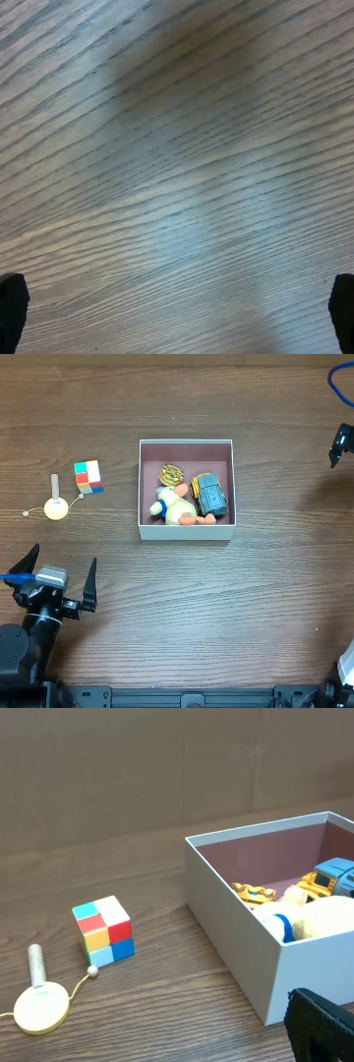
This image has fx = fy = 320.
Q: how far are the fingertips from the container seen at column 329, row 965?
approximately 20.5 centimetres

